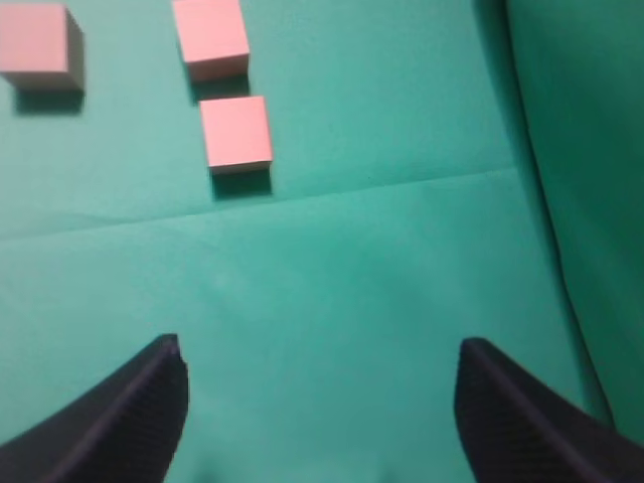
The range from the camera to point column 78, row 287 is 23.4 cm.
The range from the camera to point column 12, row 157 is 23.2 cm.
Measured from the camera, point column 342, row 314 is 25.5 cm away.
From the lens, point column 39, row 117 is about 23.5 cm away.
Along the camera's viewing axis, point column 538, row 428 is 8.0 cm out.
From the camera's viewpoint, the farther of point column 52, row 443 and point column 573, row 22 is point column 573, row 22.
